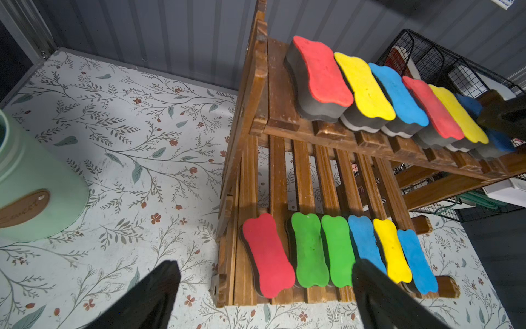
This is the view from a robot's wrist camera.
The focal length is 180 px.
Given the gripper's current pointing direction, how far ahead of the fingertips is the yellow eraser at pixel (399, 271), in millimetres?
About 77 mm.
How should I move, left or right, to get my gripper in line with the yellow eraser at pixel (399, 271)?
Right.
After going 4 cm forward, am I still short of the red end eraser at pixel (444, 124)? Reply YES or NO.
YES.
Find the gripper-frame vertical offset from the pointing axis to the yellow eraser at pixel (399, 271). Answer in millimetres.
Down: 115 mm.
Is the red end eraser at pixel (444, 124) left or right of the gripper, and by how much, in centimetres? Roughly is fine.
Right: 16 cm.
